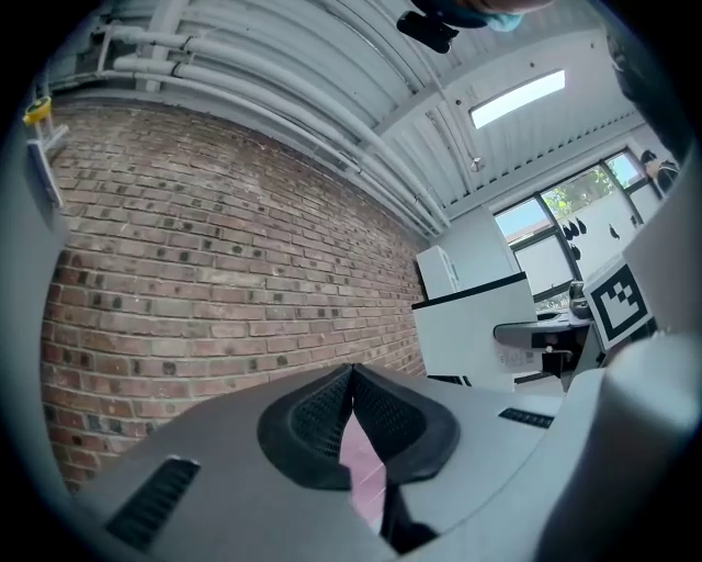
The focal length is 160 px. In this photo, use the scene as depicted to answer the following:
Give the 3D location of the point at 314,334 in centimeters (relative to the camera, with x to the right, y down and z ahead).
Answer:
(-15.4, 21.8, 67.1)

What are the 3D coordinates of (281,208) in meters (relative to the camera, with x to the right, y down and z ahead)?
(-0.355, -0.382, 0.769)

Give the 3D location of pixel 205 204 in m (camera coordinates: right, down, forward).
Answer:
(-0.581, -0.312, 0.500)

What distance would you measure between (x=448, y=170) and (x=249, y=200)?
2.400m

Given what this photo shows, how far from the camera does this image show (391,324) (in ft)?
3.539

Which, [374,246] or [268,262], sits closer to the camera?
[268,262]

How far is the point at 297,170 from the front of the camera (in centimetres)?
96.0

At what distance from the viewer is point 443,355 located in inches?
9.81

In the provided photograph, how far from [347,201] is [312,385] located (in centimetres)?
136.6

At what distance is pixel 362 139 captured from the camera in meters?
1.326

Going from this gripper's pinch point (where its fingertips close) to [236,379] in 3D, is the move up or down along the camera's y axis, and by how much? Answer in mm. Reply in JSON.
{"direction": "down", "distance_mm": 249}

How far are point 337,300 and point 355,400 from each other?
0.733 m

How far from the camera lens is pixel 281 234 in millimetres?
721

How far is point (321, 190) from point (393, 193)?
98.3 cm

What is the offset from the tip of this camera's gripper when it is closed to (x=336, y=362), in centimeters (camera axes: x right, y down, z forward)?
(-7.3, 30.3, 58.1)

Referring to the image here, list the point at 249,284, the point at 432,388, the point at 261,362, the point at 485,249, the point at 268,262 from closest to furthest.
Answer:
the point at 432,388
the point at 261,362
the point at 249,284
the point at 268,262
the point at 485,249

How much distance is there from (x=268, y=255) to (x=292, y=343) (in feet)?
1.211

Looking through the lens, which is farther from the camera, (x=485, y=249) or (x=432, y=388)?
(x=485, y=249)

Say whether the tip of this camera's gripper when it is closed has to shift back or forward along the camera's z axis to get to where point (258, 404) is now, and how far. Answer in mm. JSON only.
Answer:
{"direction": "back", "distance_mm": 51}

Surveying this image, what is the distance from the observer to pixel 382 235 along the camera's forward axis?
145.5 cm

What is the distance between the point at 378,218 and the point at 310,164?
788 mm

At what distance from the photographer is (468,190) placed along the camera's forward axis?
2.153 m

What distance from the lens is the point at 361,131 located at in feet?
3.134

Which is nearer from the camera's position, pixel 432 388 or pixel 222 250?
pixel 432 388

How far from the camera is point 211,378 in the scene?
0.364 m

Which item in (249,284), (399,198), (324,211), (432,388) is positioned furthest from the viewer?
(399,198)

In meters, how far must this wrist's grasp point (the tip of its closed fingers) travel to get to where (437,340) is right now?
0.208
